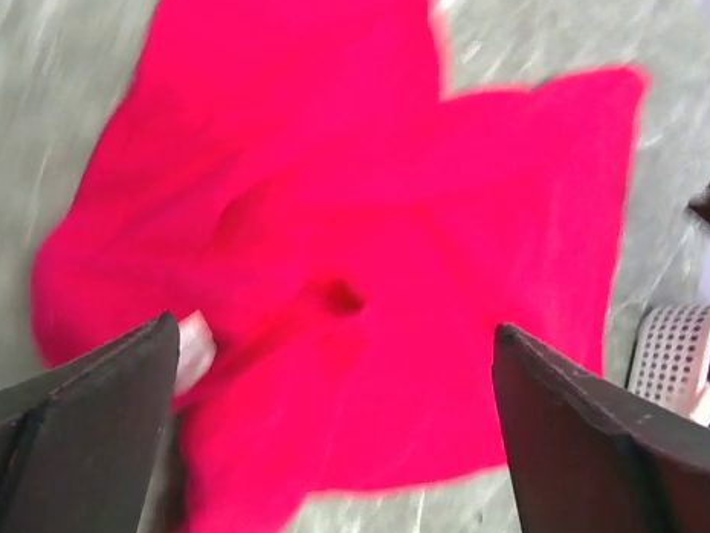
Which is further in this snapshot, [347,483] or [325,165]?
[347,483]

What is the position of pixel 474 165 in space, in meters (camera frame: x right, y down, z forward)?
(0.085, -0.072, 0.423)

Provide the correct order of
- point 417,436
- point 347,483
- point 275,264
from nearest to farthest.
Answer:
point 275,264 < point 347,483 < point 417,436

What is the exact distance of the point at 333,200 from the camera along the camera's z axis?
0.34 meters

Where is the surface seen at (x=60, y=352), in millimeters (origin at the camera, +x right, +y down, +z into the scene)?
(-121, 35, 245)

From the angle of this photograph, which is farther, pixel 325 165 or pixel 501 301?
pixel 501 301

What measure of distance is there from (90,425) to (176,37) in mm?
227

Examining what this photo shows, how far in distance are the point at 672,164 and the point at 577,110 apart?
9.96 inches

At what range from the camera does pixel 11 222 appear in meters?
0.24

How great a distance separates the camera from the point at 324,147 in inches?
12.94

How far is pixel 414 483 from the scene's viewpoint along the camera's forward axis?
44.2 centimetres

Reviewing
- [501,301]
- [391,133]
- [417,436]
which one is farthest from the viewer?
[501,301]

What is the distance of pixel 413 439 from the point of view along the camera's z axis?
430 mm

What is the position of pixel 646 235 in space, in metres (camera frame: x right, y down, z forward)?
(0.339, -0.035, 0.688)

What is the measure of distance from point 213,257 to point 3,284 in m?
0.09

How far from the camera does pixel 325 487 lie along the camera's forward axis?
1.243 ft

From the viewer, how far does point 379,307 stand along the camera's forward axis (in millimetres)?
387

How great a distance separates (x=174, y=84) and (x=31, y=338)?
0.430 ft

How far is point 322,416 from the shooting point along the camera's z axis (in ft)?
1.10

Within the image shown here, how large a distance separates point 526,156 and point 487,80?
0.233 ft

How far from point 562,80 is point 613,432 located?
0.50 metres

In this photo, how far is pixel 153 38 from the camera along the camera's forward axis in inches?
10.79

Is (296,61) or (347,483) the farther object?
(347,483)
